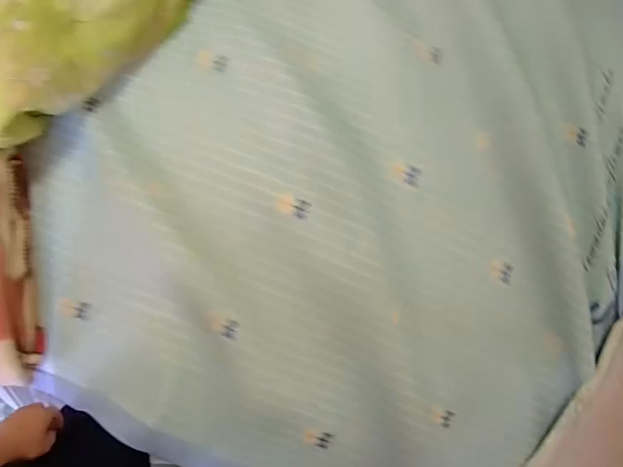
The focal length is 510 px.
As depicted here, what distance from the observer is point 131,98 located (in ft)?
2.535

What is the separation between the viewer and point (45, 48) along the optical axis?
1.932 ft

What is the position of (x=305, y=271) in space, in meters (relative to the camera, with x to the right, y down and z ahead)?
(-0.009, 0.059, 0.794)

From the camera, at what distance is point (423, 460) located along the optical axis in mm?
801

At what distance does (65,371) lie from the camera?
0.759 metres

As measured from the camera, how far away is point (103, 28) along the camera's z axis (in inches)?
26.04

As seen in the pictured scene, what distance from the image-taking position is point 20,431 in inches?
19.90

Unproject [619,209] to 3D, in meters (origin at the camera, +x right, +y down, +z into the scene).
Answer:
(0.607, -0.037, 0.850)

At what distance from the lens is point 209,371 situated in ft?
2.513

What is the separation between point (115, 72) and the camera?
0.737m

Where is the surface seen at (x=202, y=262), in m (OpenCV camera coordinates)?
(-0.167, 0.045, 0.766)

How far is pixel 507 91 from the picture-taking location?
2.686ft
